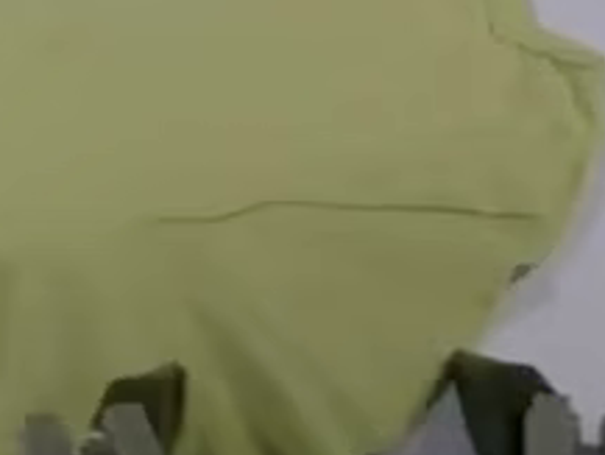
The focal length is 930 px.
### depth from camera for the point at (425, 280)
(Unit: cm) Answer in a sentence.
By my estimate, the point at (425, 280) is 26.7 centimeters from the camera.

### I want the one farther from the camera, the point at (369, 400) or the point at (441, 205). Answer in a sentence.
Ranking the point at (369, 400) and the point at (441, 205) by depth, the farther comes out as the point at (441, 205).

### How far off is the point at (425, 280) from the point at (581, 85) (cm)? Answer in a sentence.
The real-world distance between the point at (581, 85) and the point at (425, 280) is approximately 13.9 centimeters.

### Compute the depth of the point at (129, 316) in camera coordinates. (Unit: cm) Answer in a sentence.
Relative to the camera, the point at (129, 316) sits at a depth of 25.7 centimeters.

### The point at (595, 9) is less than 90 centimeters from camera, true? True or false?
true

